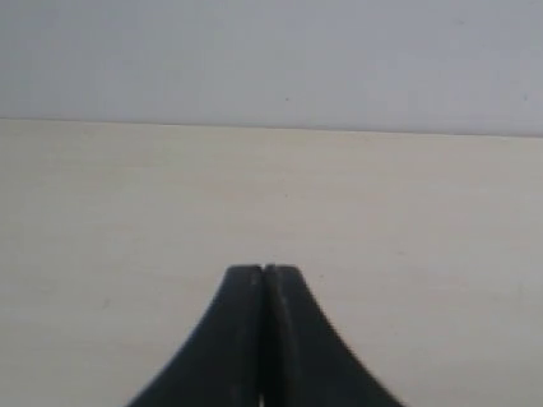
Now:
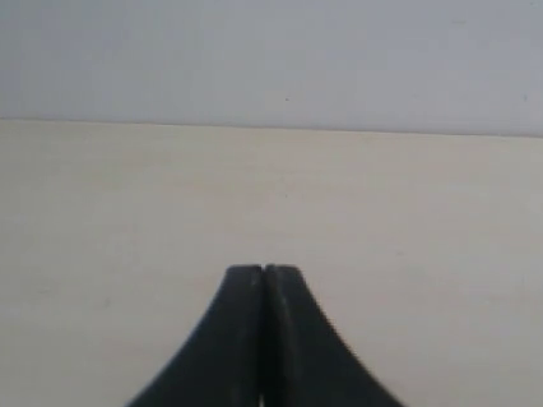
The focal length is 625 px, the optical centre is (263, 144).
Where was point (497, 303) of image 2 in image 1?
[498, 303]
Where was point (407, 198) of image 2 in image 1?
[407, 198]
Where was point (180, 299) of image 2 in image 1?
[180, 299]
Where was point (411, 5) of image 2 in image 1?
[411, 5]
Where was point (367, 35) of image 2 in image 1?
[368, 34]
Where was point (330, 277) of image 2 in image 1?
[331, 277]
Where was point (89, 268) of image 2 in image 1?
[89, 268]
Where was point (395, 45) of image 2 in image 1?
[396, 45]
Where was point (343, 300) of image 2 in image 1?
[344, 300]
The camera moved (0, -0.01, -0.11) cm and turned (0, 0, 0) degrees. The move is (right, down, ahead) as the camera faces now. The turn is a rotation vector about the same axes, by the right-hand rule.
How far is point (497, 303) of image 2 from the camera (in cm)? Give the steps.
Match in image 1: (498, 303)
Lens distortion: small
Without the rotation = (498, 303) rotated by (0, 0, 0) degrees = (498, 303)
Shift in x = 498 - 497 = 1 px, too small to triangulate
Depth: about 42.4 cm
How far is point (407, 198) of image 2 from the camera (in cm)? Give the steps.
Match in image 1: (407, 198)
Lens distortion: small
Without the rotation = (407, 198) rotated by (0, 0, 0) degrees = (407, 198)
Shift in x = 407 - 407 = 0 px, too small to triangulate
Depth: about 54.5 cm
